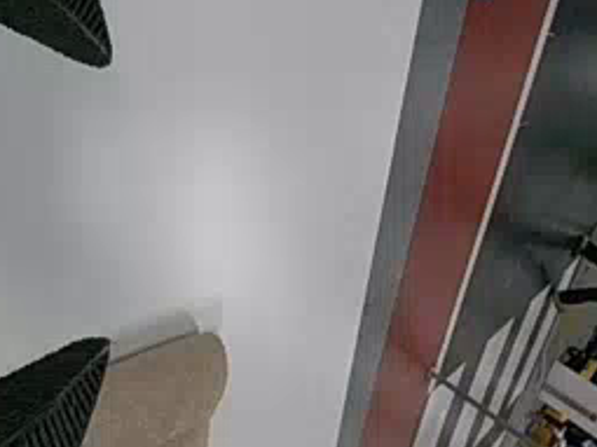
the towel @ column 160, row 403 range from camera: 0.36 metres.
range to the surface at column 366, row 36: 0.40 metres.
the towel @ column 160, row 403 → the surface at column 593, row 373 length: 9.08 metres.
